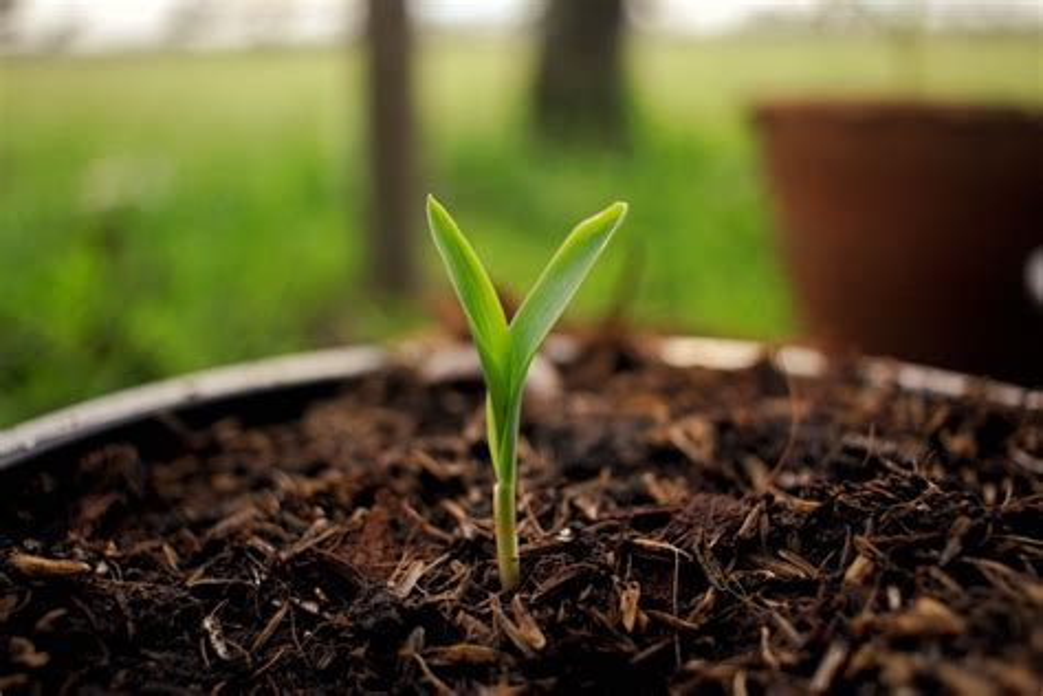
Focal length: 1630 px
If I drew a straight line from the plant stem at (x=507, y=534) to the green leaf at (x=474, y=298), how long would it be? Measure in centimeters. No need to be exact. -> 4 centimeters.
Estimate the camera's range to the green leaf at (x=474, y=298). Measure in centimeters. No need to be exact. -> 30 centimeters.
Which is at a greater distance from the camera, the spot at pixel (x=621, y=591) or the spot at pixel (x=73, y=479)? -> The spot at pixel (x=73, y=479).
Estimate, in the real 3D scene, the distance from the spot at pixel (x=621, y=591) to the spot at pixel (x=75, y=578). Measure in centimeters. No need to be exact. -> 10 centimeters.
Depth-wise, which is further back, the spot at pixel (x=185, y=399) or the spot at pixel (x=75, y=578)? -> The spot at pixel (x=185, y=399).
